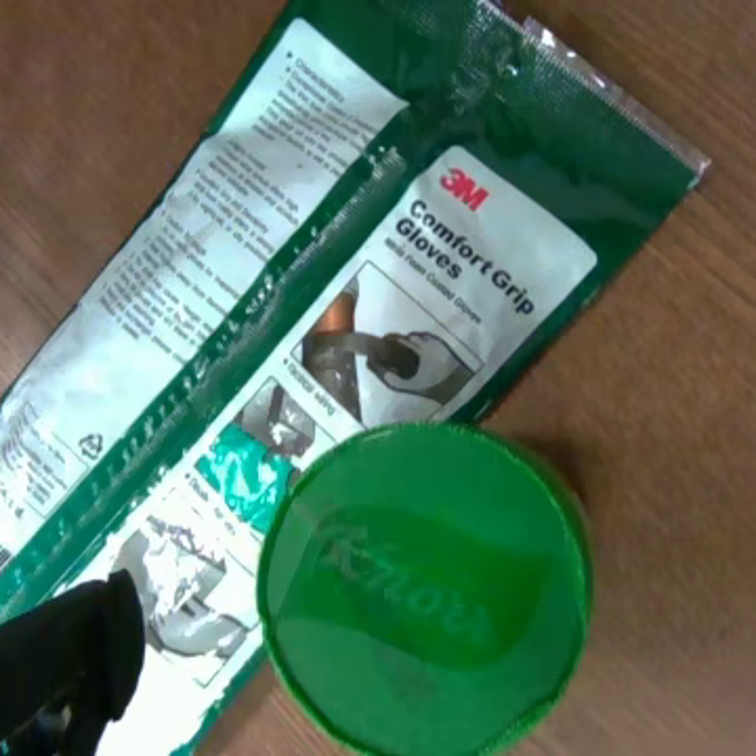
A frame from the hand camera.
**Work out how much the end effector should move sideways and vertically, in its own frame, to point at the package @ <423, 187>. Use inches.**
0.5 inches to the left, 1.4 inches up.

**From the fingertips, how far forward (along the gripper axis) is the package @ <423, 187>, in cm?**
~14.9 centimeters.

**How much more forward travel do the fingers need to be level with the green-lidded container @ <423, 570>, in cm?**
~3.1 centimeters.

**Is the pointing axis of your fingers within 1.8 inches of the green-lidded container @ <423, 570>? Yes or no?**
Yes.

